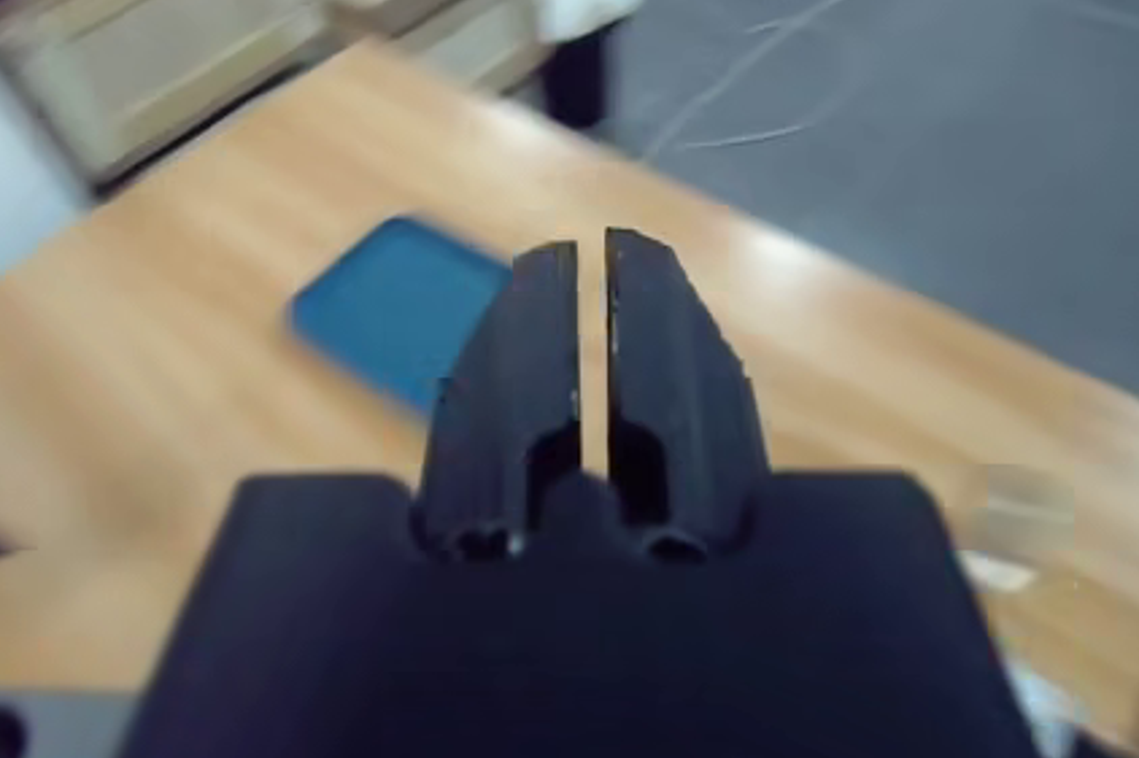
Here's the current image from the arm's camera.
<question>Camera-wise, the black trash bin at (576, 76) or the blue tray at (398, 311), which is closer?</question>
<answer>In the depth comparison of the black trash bin at (576, 76) and the blue tray at (398, 311), the closer one is the blue tray.</answer>
